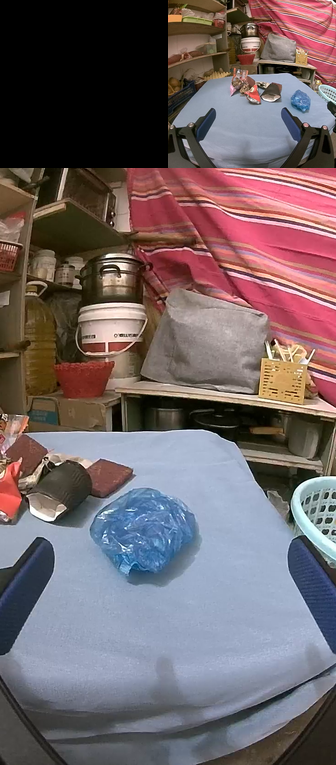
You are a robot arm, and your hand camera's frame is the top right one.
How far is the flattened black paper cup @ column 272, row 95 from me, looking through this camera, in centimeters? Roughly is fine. About 32 cm.
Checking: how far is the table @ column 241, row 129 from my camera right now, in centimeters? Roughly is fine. About 21 cm.
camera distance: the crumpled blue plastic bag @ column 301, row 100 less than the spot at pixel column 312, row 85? Yes.
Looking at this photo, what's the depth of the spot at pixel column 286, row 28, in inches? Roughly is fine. About 37 in.
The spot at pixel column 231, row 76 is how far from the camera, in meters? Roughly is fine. About 0.64 m.
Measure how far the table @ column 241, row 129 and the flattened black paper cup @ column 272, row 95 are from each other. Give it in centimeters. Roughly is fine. About 18 cm.
